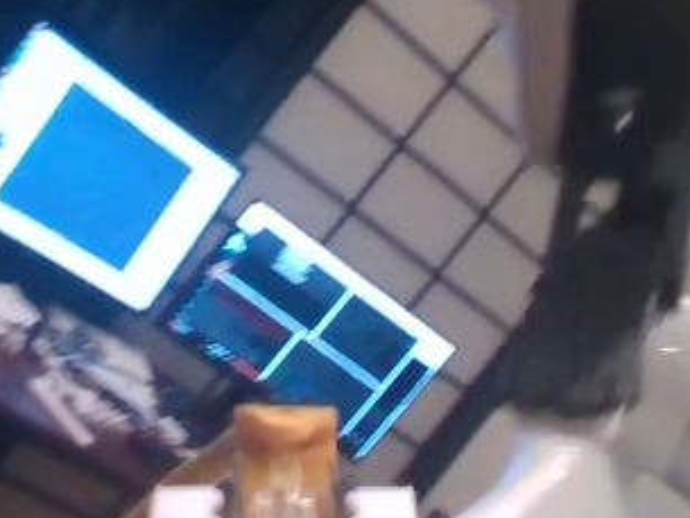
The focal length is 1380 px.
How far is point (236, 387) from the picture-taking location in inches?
100.95

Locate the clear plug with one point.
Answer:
(286, 485)

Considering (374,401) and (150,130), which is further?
(374,401)

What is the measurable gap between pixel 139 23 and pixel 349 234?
0.654 metres

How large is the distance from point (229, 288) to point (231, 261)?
0.166 feet

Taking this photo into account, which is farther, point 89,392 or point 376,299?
point 376,299

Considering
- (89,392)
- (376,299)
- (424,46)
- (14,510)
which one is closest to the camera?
(89,392)

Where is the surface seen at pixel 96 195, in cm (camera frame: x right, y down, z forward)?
(-38.7, -9.9, 213.5)

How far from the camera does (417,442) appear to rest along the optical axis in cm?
317.0

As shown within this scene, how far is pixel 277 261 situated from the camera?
101.88 inches

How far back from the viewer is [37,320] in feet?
6.797

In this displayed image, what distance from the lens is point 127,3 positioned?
2.726m

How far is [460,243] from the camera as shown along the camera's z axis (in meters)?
3.094

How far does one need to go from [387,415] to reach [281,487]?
2.576 meters

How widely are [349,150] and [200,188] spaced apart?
2.759 ft

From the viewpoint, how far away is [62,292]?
2.199m

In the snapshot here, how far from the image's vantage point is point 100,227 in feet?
7.063

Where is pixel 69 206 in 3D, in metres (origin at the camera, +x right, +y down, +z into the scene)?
(-0.427, -0.080, 2.122)
